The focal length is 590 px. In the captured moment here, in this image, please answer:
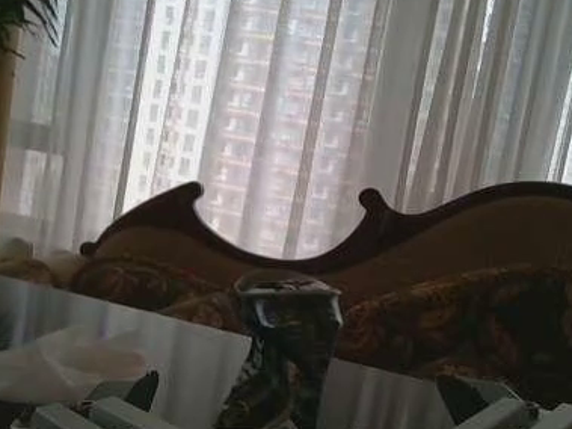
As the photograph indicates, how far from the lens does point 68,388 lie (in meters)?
0.312

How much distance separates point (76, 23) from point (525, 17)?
1.776 metres

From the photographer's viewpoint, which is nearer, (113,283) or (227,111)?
(113,283)

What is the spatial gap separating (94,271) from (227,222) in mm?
821

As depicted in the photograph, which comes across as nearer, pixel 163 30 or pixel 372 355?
pixel 372 355

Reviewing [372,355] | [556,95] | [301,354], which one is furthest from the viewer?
[556,95]

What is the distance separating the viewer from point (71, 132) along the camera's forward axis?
2.517 meters

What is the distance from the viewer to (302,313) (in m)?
0.282

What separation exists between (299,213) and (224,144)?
41.0 centimetres

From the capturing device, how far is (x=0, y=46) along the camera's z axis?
2.000m

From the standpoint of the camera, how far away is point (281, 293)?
0.289 m

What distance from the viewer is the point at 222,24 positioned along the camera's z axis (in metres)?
2.359

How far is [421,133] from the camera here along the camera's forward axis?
2.220m

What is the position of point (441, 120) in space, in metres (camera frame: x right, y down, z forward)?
(0.570, -0.345, 2.208)

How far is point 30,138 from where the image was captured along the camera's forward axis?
256.8 centimetres

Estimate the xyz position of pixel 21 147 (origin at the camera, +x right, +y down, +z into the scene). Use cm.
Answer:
(-116.1, -29.5, 258.1)

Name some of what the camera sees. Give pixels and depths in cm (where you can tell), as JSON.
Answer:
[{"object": "crumpled white tissue", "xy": [44, 361], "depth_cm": 32.0}, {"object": "dark drink can", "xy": [281, 351]}]

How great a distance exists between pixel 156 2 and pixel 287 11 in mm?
545
